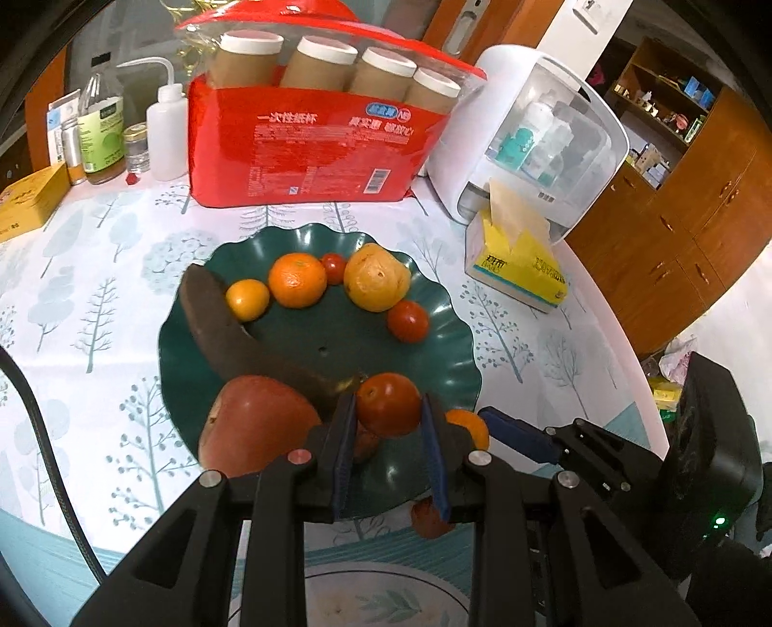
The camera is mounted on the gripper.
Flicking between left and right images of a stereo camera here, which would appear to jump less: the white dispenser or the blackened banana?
the white dispenser

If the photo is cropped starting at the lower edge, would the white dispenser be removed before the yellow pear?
no

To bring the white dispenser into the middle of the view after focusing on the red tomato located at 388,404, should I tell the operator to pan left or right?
right

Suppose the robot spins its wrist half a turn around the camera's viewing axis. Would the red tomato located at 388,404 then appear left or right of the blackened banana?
left

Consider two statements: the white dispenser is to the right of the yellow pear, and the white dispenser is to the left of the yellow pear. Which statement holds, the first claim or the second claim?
the first claim

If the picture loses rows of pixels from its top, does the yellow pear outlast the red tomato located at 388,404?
no

